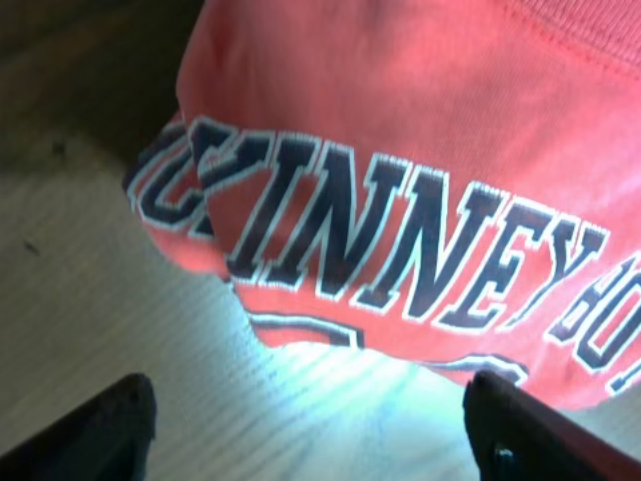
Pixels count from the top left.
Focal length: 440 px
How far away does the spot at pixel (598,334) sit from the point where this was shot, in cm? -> 16.5 centimeters.
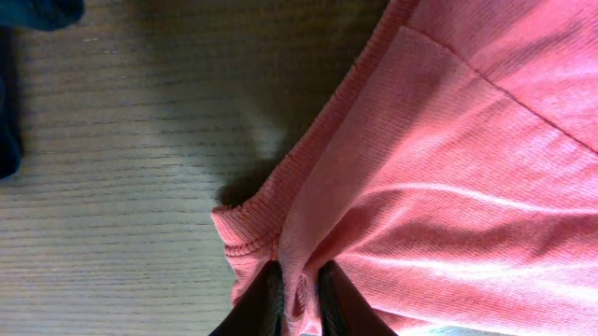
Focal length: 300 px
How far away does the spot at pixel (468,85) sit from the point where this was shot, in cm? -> 7.3 centimeters.
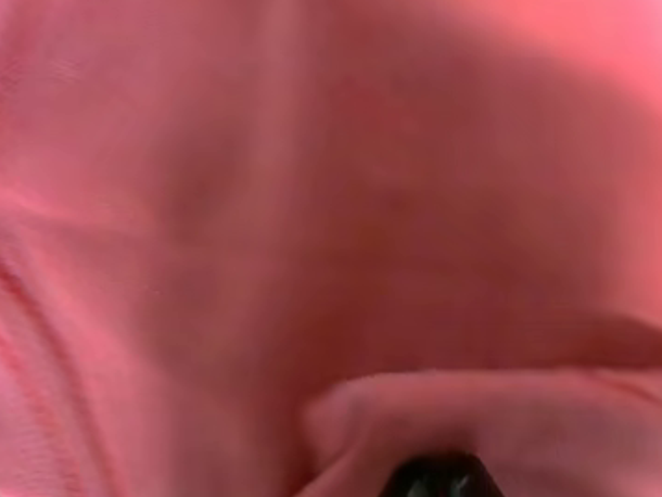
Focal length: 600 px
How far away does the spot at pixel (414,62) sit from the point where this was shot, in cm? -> 10.4 centimeters.
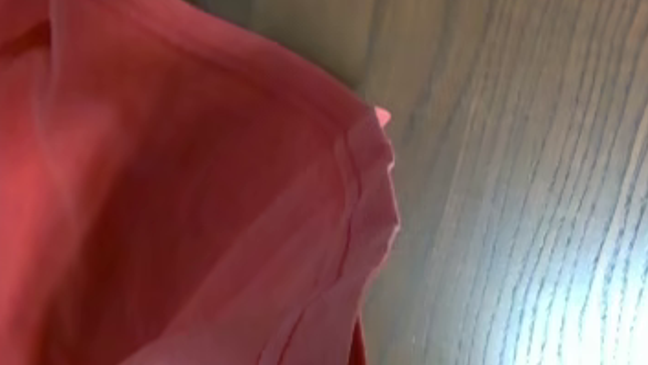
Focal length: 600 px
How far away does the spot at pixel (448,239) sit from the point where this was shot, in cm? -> 25.4 centimeters.
